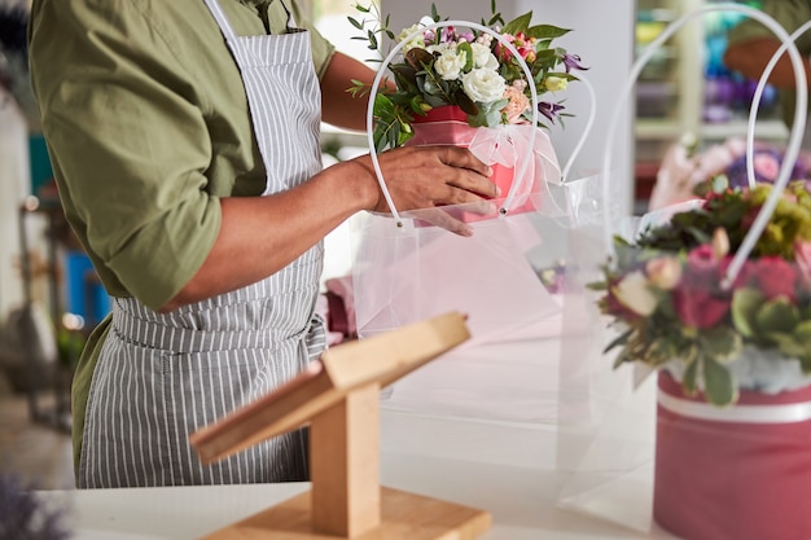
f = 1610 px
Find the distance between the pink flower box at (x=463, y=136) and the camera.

Approximately 174 cm.

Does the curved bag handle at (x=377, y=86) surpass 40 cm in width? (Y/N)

N.

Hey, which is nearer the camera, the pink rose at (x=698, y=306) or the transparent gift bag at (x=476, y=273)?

The pink rose.

